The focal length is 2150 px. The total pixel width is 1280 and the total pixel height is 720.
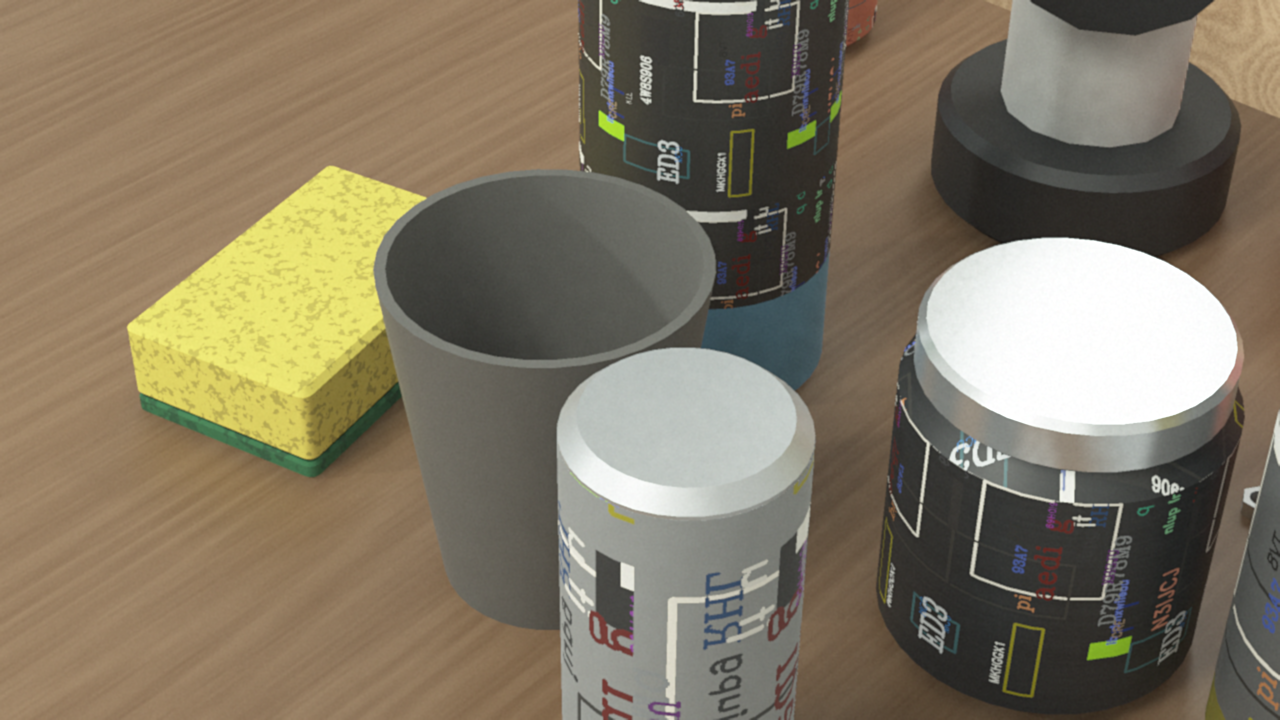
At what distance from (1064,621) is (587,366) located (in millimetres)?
133

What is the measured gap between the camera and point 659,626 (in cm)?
44.0

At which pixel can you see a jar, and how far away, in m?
(1058, 474), 0.504 m

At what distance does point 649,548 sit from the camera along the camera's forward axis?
0.427 meters

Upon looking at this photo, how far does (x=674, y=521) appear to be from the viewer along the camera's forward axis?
1.382ft

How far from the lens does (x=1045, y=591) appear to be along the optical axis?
521 millimetres

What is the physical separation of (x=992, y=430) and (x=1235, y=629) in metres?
0.081

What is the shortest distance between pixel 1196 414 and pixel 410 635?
21.4cm

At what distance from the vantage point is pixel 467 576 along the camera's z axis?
574 mm

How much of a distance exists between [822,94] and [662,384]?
17.6 centimetres

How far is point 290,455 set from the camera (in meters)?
0.624

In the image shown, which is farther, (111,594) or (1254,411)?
(1254,411)

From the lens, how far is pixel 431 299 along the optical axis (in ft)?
1.870

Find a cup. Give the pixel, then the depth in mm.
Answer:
(524, 301), 589 mm

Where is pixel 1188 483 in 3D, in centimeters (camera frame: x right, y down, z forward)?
(13.0, 2.9, 50.8)

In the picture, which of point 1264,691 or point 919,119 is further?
point 919,119

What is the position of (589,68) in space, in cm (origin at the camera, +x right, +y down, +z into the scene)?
(-1.4, -8.2, 60.1)

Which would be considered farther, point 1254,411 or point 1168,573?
point 1254,411

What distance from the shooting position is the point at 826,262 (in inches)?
25.49
